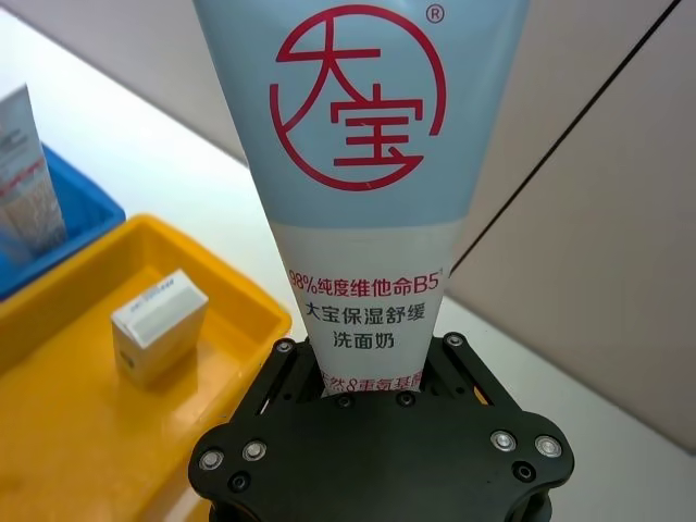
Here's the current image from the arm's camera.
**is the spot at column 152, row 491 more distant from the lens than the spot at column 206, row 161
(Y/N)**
N

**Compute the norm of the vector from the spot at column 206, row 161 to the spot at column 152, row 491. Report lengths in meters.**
0.414

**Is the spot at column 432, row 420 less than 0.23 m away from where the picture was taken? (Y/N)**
Y

